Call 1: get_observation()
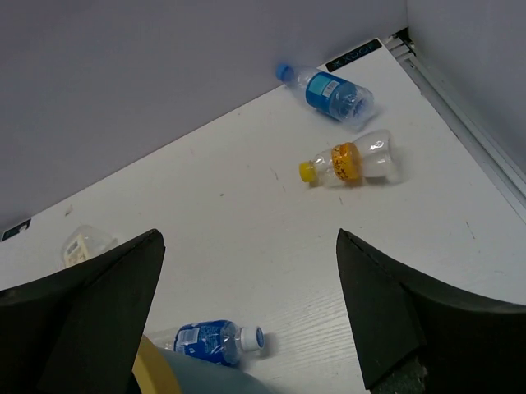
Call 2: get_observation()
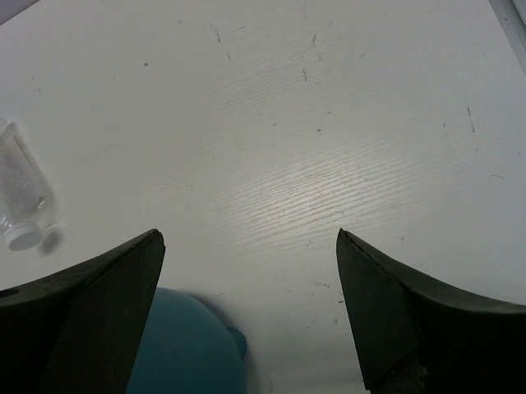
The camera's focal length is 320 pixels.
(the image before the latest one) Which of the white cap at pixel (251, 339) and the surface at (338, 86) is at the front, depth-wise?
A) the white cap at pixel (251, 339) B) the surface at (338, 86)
A) the white cap at pixel (251, 339)

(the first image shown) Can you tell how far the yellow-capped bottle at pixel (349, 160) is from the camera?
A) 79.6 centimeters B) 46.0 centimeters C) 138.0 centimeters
B) 46.0 centimeters

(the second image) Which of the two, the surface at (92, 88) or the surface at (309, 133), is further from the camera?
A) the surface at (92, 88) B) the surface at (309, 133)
A) the surface at (92, 88)

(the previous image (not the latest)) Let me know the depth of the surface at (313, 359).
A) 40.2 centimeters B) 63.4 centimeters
A) 40.2 centimeters

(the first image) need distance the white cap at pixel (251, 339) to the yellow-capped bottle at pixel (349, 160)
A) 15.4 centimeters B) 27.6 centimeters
B) 27.6 centimeters

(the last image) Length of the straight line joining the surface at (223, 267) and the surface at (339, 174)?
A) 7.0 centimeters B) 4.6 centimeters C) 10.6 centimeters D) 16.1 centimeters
D) 16.1 centimeters

